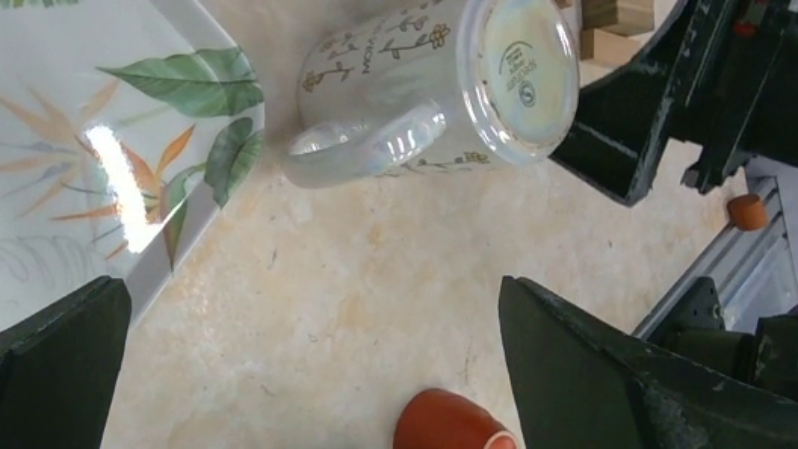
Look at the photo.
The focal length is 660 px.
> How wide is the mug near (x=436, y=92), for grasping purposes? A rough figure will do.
Roughly 8 cm.
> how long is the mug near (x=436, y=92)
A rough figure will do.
Roughly 14 cm.
